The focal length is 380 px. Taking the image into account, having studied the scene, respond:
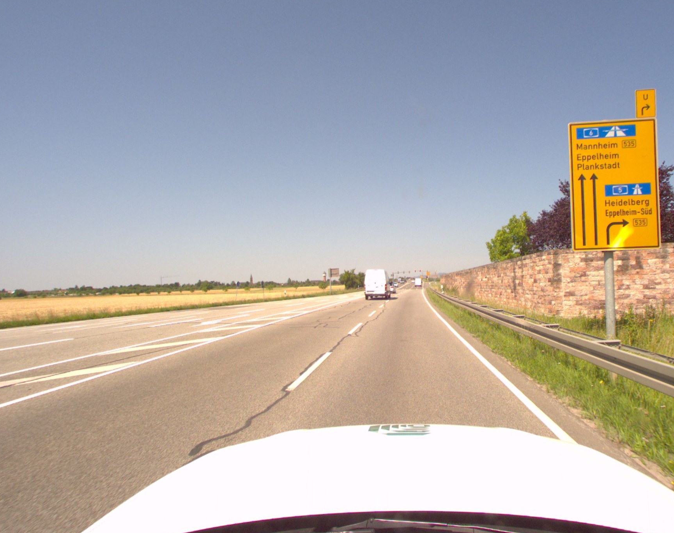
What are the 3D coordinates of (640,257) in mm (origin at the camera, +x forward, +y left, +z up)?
(10476, -9421, 288)

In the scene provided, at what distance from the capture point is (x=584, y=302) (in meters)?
11.2

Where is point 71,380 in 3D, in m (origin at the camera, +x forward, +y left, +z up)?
(6.84, 4.24, -1.84)

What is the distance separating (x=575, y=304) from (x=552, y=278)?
1112 mm

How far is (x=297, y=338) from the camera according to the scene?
1070 cm

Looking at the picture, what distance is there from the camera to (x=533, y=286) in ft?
44.5

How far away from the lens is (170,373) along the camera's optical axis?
7.00 meters

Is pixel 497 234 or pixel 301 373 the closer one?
pixel 301 373

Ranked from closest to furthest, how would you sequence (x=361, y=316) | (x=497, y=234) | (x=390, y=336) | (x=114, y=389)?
(x=114, y=389)
(x=390, y=336)
(x=361, y=316)
(x=497, y=234)

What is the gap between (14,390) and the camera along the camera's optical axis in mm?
6211

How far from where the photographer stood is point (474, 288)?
969 inches

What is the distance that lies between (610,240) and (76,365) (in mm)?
11250

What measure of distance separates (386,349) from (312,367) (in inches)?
88.5

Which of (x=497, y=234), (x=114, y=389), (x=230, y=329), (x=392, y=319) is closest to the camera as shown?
(x=114, y=389)

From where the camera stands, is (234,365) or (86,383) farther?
(234,365)

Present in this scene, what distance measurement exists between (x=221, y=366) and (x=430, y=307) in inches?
663

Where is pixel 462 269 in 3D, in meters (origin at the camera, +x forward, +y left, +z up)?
(29.07, -10.11, -0.28)

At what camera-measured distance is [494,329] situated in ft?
32.6

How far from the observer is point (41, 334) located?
14.8 meters

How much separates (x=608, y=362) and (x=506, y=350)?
11.3 ft

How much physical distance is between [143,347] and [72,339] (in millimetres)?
3407

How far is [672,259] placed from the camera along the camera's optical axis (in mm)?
10109

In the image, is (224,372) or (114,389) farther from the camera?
(224,372)
